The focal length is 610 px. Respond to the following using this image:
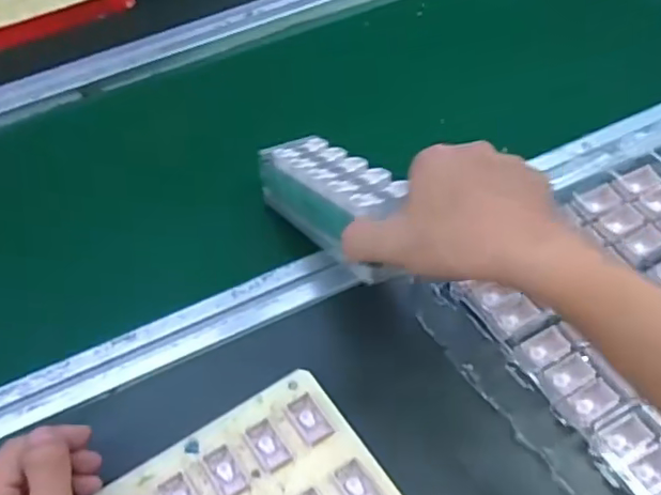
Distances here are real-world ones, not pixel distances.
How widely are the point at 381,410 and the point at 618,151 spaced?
0.315 meters

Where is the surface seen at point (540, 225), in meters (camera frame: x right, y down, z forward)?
(0.099, -0.008, 0.299)

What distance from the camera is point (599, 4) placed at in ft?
3.285

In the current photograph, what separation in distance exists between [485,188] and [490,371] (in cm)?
16.1

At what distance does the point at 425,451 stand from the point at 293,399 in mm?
100

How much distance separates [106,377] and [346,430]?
0.184m

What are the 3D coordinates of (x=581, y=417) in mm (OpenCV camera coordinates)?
(169, 117, 410)

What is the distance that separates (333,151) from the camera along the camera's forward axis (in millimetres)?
503

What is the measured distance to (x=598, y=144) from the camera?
0.574 metres

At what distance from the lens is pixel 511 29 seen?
1044 mm

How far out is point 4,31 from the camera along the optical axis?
0.668 meters

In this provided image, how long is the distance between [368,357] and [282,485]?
12.6 cm

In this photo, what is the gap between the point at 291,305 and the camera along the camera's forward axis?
483 mm

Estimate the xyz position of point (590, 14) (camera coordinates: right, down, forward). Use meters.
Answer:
(0.393, -0.344, 1.012)

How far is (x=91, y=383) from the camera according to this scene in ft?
1.416

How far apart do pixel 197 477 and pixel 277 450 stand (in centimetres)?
5.4

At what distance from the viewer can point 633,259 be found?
486 millimetres

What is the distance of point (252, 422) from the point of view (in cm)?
39.0
